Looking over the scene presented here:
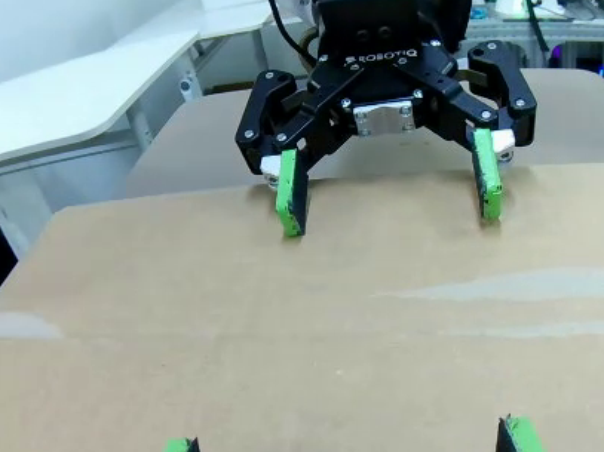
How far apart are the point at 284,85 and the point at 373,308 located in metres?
0.138

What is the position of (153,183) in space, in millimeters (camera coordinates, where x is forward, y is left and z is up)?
(562, 158, 48)

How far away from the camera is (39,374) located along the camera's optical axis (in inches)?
7.94

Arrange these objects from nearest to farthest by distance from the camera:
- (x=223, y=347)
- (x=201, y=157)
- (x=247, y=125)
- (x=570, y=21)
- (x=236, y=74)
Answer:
(x=223, y=347)
(x=247, y=125)
(x=201, y=157)
(x=570, y=21)
(x=236, y=74)

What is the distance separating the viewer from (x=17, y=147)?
79.2 cm

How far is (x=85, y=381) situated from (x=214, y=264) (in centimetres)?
8.0

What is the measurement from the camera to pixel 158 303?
22.9 cm

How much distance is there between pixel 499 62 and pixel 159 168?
1.365 feet

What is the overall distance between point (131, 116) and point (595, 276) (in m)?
0.891

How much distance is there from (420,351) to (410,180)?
11.9 centimetres

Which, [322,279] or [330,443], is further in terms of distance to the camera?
[322,279]

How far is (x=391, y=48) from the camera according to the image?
283mm

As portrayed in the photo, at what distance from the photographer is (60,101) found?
0.947m

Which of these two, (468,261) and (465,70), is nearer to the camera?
(468,261)

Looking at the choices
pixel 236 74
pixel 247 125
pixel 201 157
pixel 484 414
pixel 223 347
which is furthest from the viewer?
pixel 236 74

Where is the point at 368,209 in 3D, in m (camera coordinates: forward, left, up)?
(0.262, -0.033, 0.008)

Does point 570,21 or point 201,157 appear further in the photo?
point 570,21

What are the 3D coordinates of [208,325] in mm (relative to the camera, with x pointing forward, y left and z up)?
(212, 38, -40)

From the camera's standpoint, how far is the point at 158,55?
1067mm

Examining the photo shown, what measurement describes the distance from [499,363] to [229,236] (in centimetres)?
14.3

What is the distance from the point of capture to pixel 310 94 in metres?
0.283

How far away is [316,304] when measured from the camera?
212 mm

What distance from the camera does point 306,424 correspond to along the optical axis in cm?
16.5
